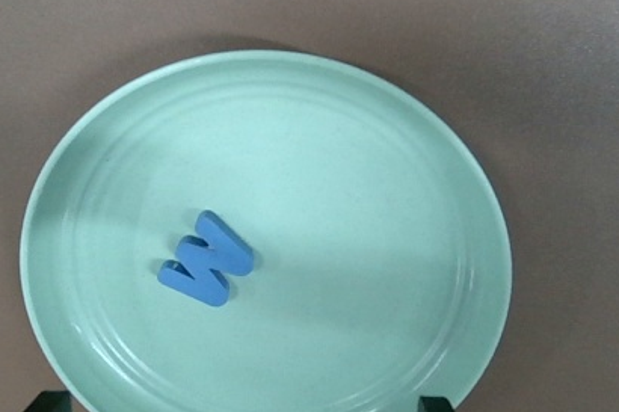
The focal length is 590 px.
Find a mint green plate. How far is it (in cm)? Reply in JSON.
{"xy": [370, 304], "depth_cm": 26.5}
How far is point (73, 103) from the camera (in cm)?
23.9
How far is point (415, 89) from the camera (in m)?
0.234
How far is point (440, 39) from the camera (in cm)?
22.6
